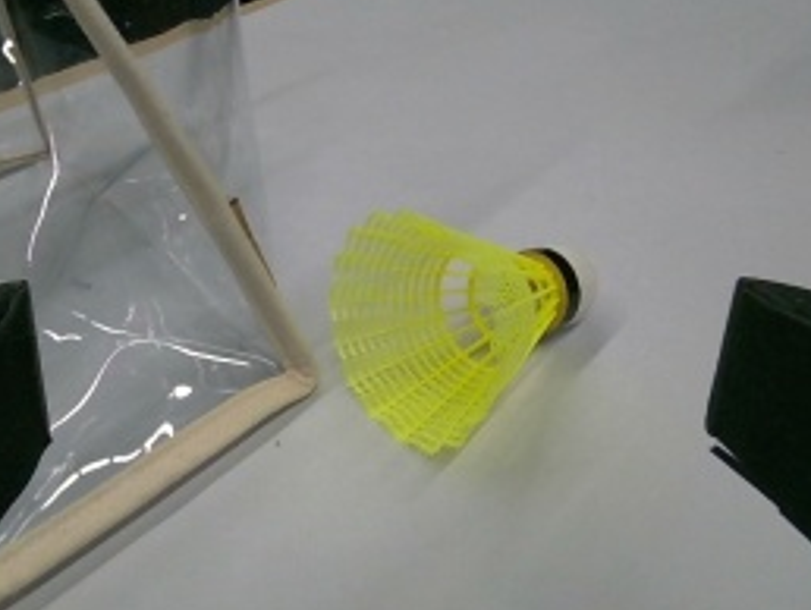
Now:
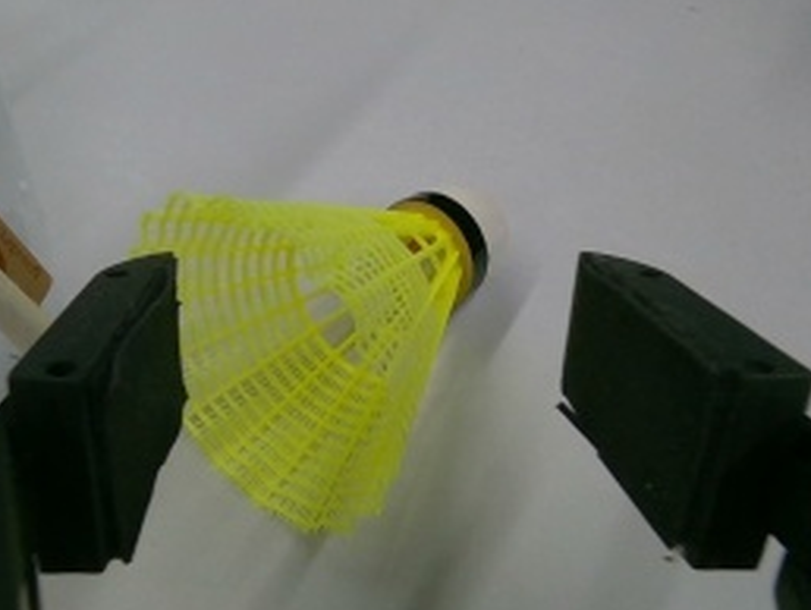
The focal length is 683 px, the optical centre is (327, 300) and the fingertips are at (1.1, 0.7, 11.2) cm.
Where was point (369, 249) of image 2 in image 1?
[503, 283]
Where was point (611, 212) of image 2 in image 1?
[688, 287]
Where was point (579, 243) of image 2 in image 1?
[659, 307]
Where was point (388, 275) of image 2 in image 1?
[515, 306]
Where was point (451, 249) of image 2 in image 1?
[554, 296]
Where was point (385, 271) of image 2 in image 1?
[513, 303]
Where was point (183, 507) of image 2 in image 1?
[345, 440]
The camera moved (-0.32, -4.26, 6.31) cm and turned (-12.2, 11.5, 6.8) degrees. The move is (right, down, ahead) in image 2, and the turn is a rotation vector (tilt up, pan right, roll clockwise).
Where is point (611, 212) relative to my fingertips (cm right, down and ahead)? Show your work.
In image 1: (688, 287)
Lens distortion: small
Corrected for the turn = (688, 287) rotated by (12.2, -11.5, -6.8) degrees = (524, 112)
Shift in y = 112 - 212 = -100 px
Pixels from centre = 112 - 300 = -188 px
Depth = (focal length * move down - pixels from centre * move ahead) / shift = (683 * (-4.26) - (-188) * 6.31) / (-100) = (-2909.58 - (-1186.28)) / (-100) = -1723.3 / (-100) = 17.2 cm
Right of the camera = (x - centre x) * depth / focal length = (611 - 327) * 17.2 / 683 = 7.2 cm
Down from the camera = (y - centre y) * depth / focal length = (212 - 300) * 17.2 / 683 = -2.2 cm
From the fingertips = (right, down, depth) - fingertips = (7.2, -2.2, 17.2) - (1.1, 0.7, 11.2) = (6.1, -2.9, 6.0) cm
Between the fingers? no
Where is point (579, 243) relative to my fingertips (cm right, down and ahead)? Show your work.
In image 1: (659, 307)
Lens distortion: small
Corrected for the turn = (659, 307) rotated by (12.2, -11.5, -6.8) degrees = (499, 134)
Shift in y = 134 - 243 = -109 px
Pixels from centre = 134 - 300 = -166 px
Depth = (focal length * move down - pixels from centre * move ahead) / shift = (683 * (-4.26) - (-166) * 6.31) / (-109) = (-2909.58 - (-1047.46)) / (-109) = -1862.12 / (-109) = 17.1 cm
Right of the camera = (x - centre x) * depth / focal length = (579 - 327) * 17.1 / 683 = 6.3 cm
Down from the camera = (y - centre y) * depth / focal length = (243 - 300) * 17.1 / 683 = -1.4 cm
From the fingertips = (right, down, depth) - fingertips = (6.3, -1.4, 17.1) - (1.1, 0.7, 11.2) = (5.2, -2.1, 5.9) cm
Between the fingers? no
